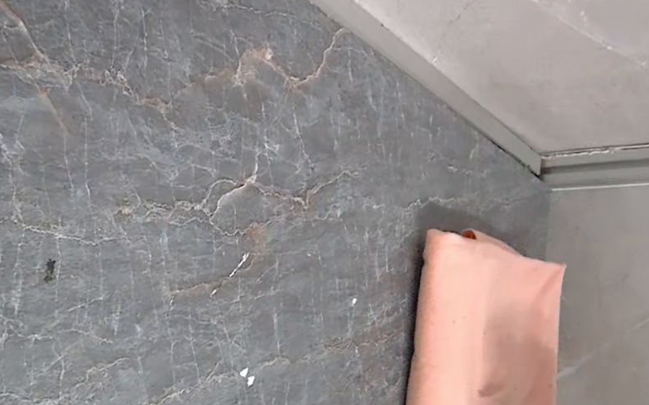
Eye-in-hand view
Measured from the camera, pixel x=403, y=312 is 43.8 cm away.
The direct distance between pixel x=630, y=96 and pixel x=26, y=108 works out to 51.6 cm.
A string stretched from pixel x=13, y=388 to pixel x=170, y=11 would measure 17.7 cm.
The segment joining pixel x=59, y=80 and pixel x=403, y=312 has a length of 30.1 cm.
